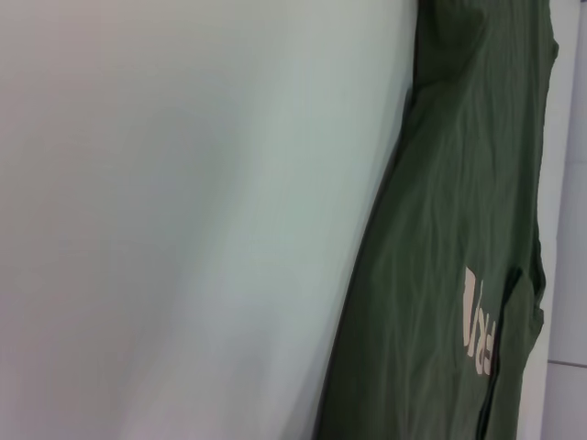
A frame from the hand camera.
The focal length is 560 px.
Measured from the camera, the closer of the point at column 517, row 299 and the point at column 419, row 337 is the point at column 419, row 337.
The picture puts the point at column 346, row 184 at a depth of twenty-one centimetres.
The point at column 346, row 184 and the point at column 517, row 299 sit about thirty-seven centimetres from each other.
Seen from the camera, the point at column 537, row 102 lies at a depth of sixty centimetres.
